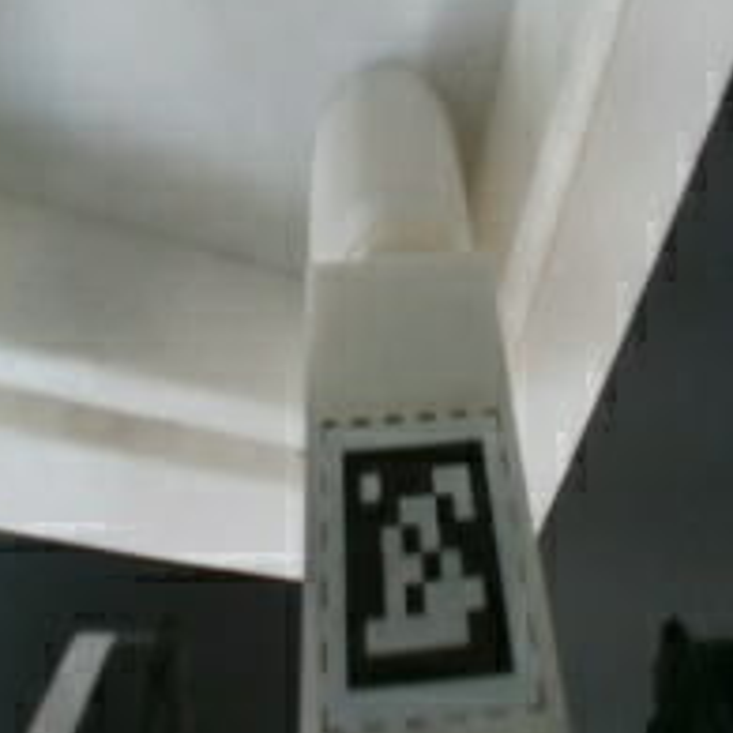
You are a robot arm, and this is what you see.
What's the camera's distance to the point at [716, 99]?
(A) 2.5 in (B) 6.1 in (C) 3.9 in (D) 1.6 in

(C) 3.9 in

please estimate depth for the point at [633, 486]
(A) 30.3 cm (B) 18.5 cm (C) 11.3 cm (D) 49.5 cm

(B) 18.5 cm

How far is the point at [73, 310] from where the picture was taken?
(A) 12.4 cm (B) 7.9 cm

(A) 12.4 cm

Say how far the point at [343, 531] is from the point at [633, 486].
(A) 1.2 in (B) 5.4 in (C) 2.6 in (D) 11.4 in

(B) 5.4 in

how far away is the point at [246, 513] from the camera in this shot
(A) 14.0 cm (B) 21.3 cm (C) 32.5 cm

(A) 14.0 cm

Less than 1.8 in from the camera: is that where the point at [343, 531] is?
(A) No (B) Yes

(A) No

